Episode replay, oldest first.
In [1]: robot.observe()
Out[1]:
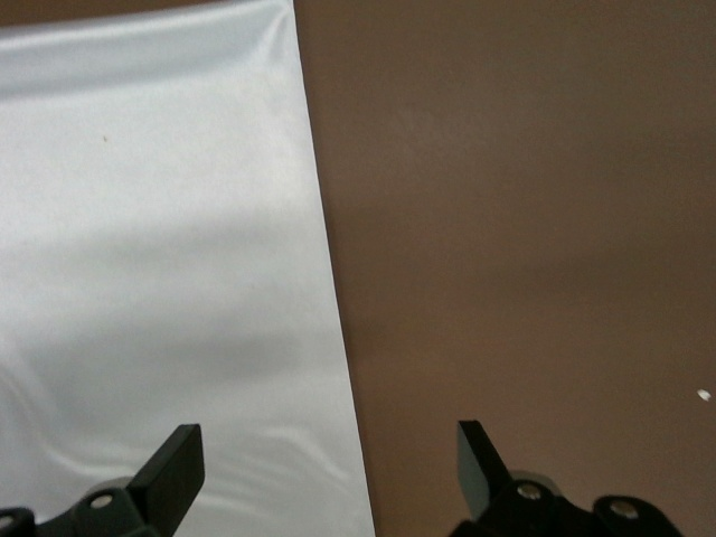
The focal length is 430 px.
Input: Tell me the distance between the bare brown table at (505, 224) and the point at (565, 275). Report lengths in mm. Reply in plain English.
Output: Around 67mm.
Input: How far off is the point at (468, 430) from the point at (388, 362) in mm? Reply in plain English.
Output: 220mm
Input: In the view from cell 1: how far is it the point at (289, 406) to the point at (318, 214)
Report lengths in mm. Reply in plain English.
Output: It's about 161mm.
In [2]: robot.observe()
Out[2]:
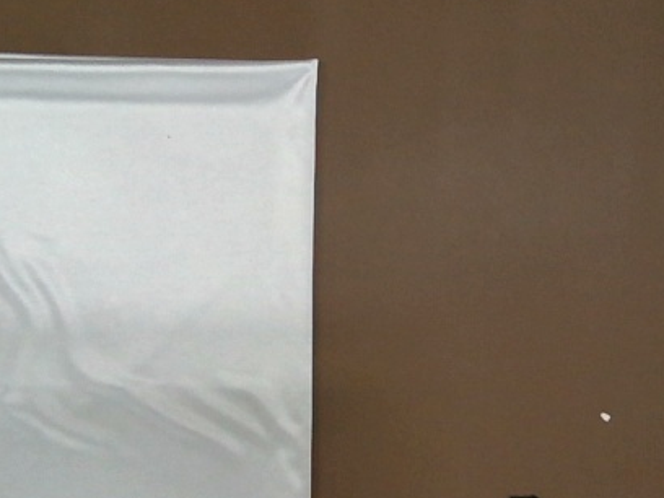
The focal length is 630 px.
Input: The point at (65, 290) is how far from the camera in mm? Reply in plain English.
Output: I'd say 657mm.
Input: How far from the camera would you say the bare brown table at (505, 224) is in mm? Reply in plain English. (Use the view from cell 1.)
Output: 338mm.
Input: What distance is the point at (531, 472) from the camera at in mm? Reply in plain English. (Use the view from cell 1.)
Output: Maybe 384mm.
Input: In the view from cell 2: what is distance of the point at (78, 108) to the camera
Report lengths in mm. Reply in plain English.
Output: Close to 653mm.
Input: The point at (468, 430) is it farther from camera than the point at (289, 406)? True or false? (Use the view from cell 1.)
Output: false
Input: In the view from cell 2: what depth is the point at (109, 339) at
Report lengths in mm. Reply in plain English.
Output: Approximately 655mm.
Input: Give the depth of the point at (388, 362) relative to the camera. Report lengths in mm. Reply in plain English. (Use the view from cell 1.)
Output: Estimated at 357mm.
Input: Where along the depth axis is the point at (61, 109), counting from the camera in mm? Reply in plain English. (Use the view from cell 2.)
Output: About 654mm from the camera.
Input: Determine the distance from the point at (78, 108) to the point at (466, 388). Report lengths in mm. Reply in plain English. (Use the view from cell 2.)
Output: That's roughly 485mm.
